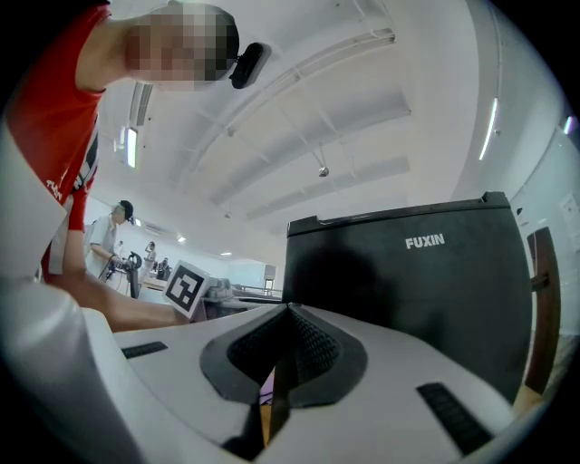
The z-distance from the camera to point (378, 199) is 3.71 m.
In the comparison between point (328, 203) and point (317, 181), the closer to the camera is point (317, 181).
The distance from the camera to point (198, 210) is 4.35 m.
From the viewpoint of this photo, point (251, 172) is 3.25 m away.
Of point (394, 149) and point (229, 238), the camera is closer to point (394, 149).
